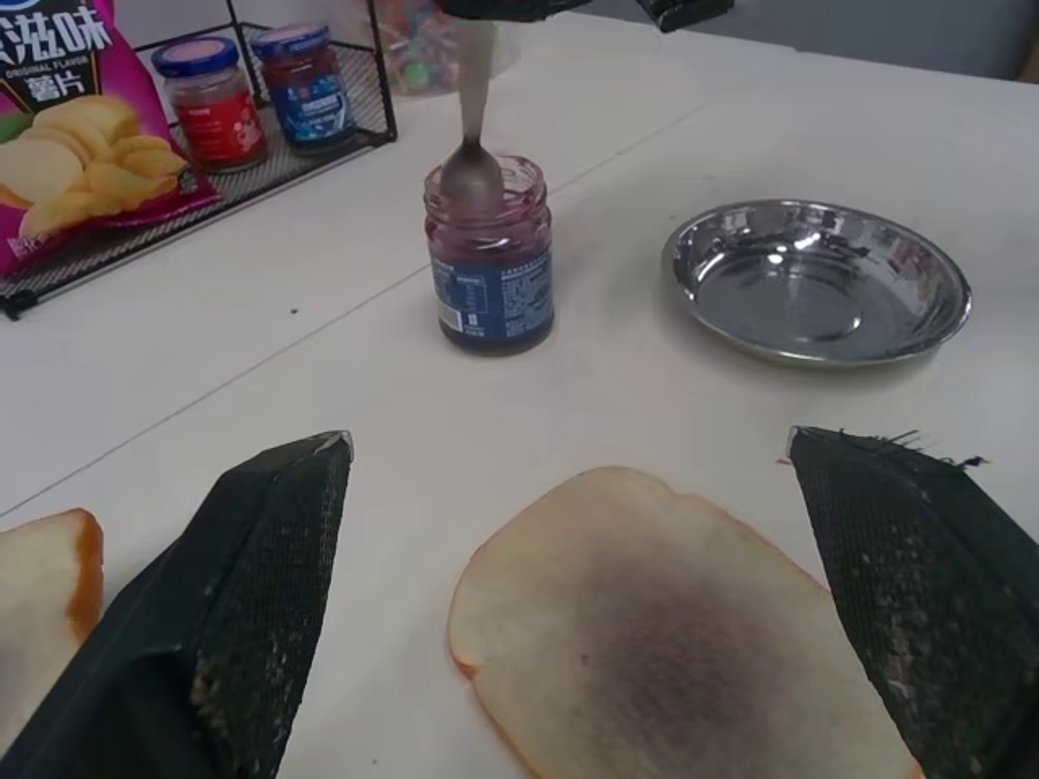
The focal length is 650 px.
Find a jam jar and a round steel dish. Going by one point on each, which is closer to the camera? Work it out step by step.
Jam jar: at (489, 255), depth ≈ 27.3 cm
Round steel dish: at (809, 284), depth ≈ 33.2 cm
Comparison: 27.3 < 33.2
Answer: jam jar
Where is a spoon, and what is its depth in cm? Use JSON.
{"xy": [471, 174], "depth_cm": 27.2}
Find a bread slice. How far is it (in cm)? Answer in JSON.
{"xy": [633, 636], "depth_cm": 19.2}
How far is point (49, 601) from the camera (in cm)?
16.5
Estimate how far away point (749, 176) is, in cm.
44.0
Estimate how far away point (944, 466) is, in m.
0.07
